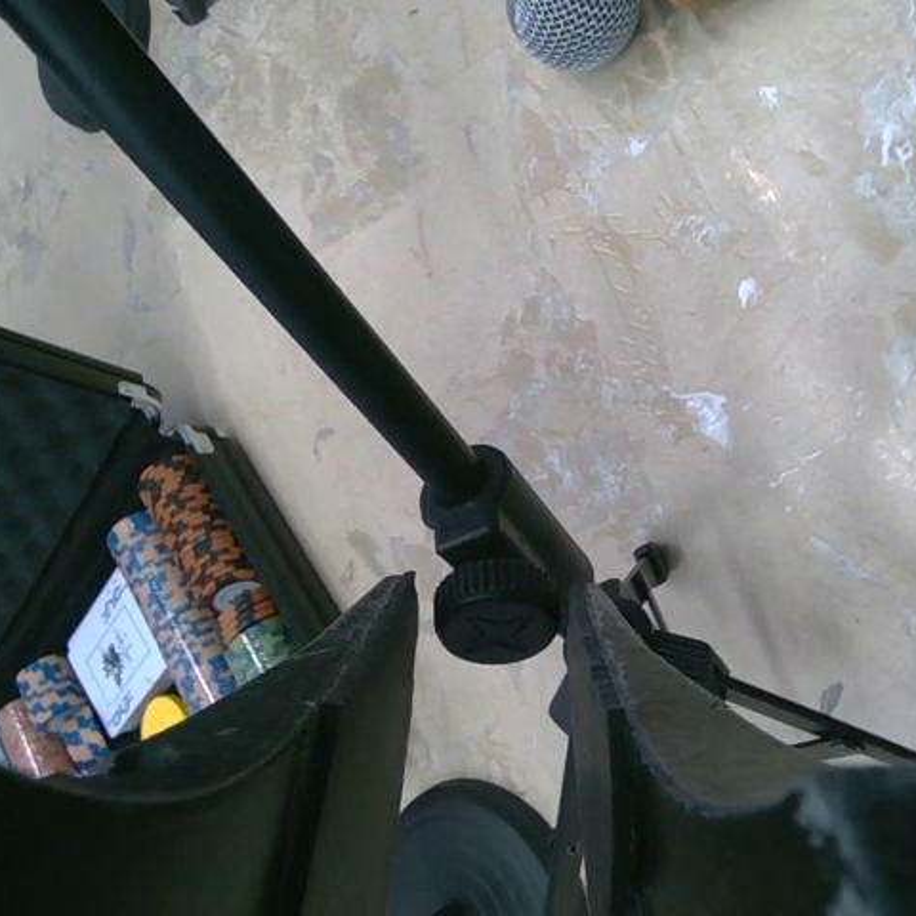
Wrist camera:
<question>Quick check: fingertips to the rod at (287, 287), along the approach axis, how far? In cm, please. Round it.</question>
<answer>2 cm</answer>
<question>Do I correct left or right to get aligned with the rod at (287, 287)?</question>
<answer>Left</answer>
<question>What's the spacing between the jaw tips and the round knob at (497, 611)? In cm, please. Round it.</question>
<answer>1 cm</answer>
